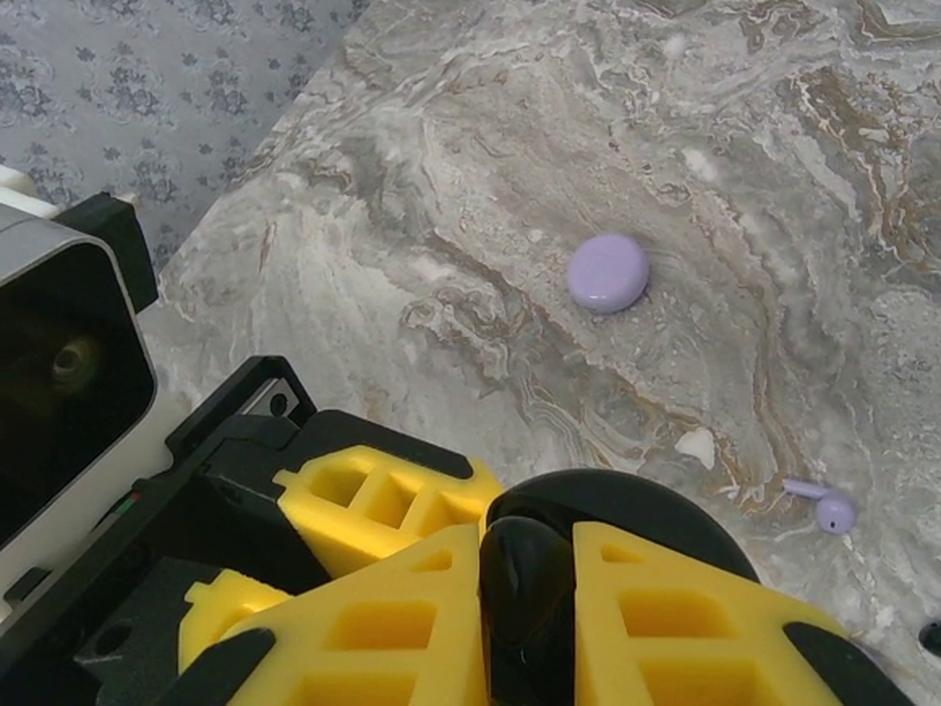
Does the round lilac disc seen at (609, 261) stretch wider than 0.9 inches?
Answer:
Yes.
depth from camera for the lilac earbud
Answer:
10.8 inches.
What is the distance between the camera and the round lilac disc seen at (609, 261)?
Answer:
14.6 inches.
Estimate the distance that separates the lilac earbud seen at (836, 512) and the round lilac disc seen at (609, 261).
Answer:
6.9 inches.
